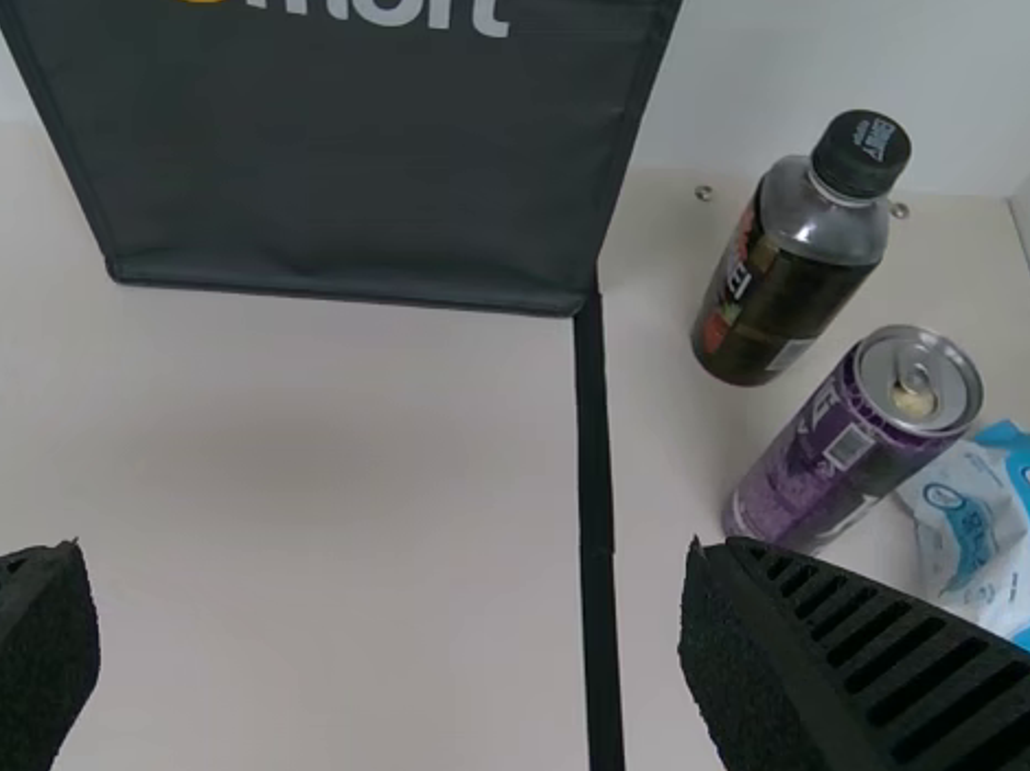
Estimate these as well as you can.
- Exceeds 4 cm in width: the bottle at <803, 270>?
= Yes.
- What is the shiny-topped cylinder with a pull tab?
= It is a purple drink can.
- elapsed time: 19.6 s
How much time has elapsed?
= 19.6 seconds
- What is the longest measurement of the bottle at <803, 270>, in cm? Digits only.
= 16
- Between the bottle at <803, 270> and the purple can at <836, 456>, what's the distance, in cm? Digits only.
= 11
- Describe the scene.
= A pale surface is seen from above, with a dark fabric item at the top and a black strip running down the surface. A bottle, a can and a crumpled packet are on the right. Two dark gripper fingers reach in from the lower corners.
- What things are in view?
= There is a dark fabric bag or panel, a bottle, a drink can, a crumpled packet, a black strip and two dark gripper fingers on a pale surface.
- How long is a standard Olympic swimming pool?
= A standard Olympic swimming pool is 50 metres long.
